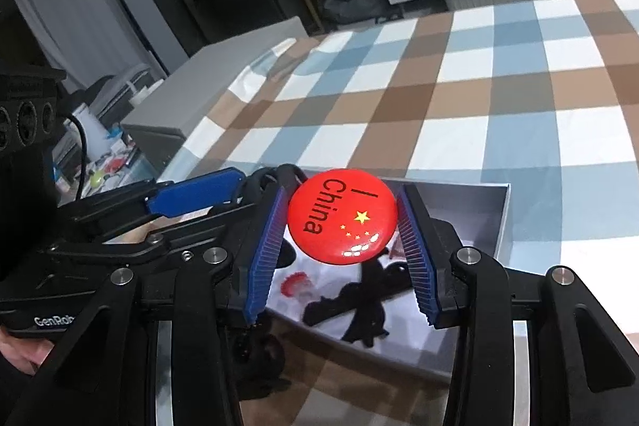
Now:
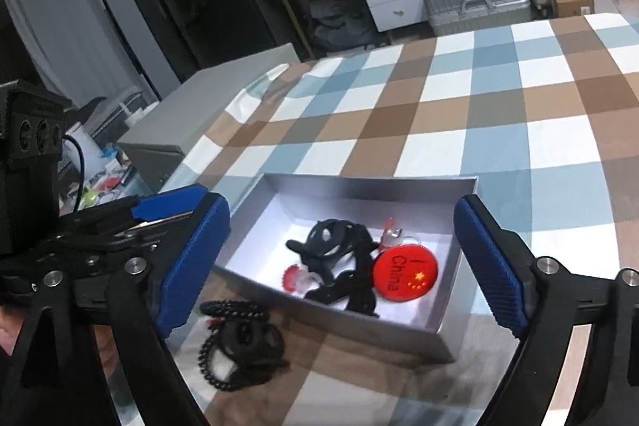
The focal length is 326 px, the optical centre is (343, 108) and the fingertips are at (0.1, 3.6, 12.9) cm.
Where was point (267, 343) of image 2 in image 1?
[268, 355]
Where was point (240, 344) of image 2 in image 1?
[236, 359]
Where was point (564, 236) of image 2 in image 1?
[595, 247]
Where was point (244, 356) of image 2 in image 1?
[241, 374]
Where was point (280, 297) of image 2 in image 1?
[277, 316]
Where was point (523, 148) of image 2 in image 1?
[551, 142]
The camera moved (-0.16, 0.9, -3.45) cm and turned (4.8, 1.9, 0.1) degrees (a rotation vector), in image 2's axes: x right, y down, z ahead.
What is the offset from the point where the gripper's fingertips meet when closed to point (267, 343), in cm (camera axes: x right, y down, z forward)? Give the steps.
In image 1: (268, 355)
Lens distortion: too large to triangulate
Depth ≈ 17.2 cm
Right of the camera ≈ -5.1 cm
Down from the camera ≈ 15.7 cm
Offset = (right, down, depth) - fingertips = (-5.1, 15.7, 17.2) - (0.1, 3.6, 12.9) = (-5.2, 12.1, 4.3) cm
Is that point where the fingertips would close? no
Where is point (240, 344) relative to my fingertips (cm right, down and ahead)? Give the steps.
In image 1: (236, 359)
Lens distortion: too large to triangulate
Depth ≈ 16.2 cm
Right of the camera ≈ -6.7 cm
Down from the camera ≈ 15.2 cm
Offset = (right, down, depth) - fingertips = (-6.7, 15.2, 16.2) - (0.1, 3.6, 12.9) = (-6.8, 11.6, 3.3) cm
Is that point where the fingertips would close? no
